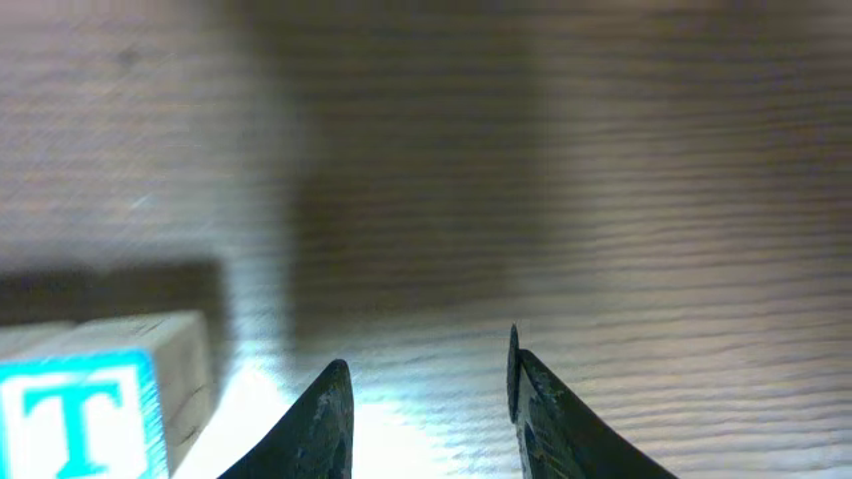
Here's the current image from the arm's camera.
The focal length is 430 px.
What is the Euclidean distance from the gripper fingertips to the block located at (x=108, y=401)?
Estimated at 6.1 centimetres.
